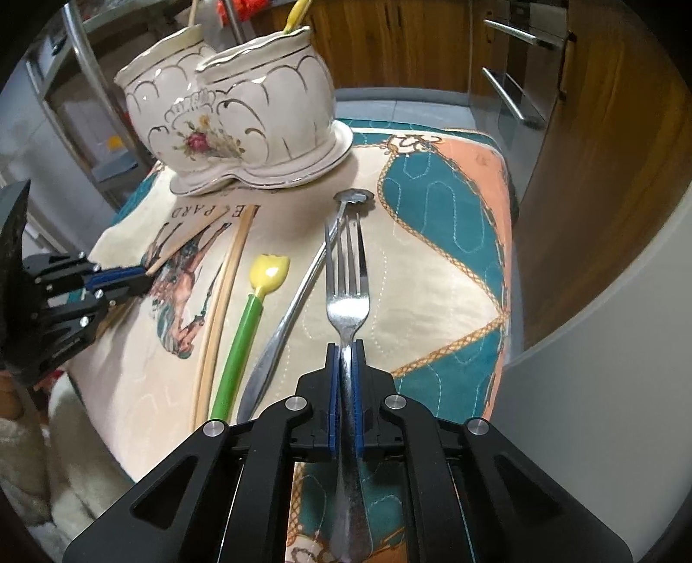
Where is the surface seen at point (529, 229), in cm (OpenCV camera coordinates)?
(43.0, -13.4, 50.8)

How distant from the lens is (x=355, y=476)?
0.089 meters

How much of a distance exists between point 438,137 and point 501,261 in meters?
0.132

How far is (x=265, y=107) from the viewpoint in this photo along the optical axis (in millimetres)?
122

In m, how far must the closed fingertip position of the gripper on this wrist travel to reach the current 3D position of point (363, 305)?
0.029

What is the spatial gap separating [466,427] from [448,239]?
113 mm

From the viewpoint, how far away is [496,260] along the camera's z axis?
141 millimetres

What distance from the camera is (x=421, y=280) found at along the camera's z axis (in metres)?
0.140

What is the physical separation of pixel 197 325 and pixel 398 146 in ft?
0.685

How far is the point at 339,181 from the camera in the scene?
7.61 inches

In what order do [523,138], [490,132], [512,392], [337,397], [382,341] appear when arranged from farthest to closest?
[490,132] → [523,138] → [512,392] → [382,341] → [337,397]

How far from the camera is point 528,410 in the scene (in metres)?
0.236

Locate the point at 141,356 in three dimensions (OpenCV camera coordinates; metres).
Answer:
(-0.144, 0.049, 0.142)

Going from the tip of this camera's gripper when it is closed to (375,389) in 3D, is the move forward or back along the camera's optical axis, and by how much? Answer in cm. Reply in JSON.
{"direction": "back", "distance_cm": 4.2}

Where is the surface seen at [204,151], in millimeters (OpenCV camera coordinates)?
(-109, -103, 164)

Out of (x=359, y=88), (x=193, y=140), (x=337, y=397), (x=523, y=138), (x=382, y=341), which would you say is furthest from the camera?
(x=359, y=88)

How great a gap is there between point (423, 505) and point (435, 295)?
107mm

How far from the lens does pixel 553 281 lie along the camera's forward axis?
383 millimetres

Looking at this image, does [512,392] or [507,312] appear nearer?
[507,312]

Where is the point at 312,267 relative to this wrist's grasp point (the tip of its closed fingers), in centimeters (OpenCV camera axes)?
(-2.1, -4.7, 2.6)

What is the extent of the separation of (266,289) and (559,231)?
19.46 inches

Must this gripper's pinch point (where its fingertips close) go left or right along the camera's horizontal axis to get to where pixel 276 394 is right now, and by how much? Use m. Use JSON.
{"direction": "left", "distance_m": 0.036}

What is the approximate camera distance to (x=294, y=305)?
14.5 centimetres

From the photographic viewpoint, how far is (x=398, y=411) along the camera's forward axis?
0.244 ft

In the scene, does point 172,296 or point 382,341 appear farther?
point 172,296

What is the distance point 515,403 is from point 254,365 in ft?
1.079

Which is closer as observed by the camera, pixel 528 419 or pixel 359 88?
pixel 528 419
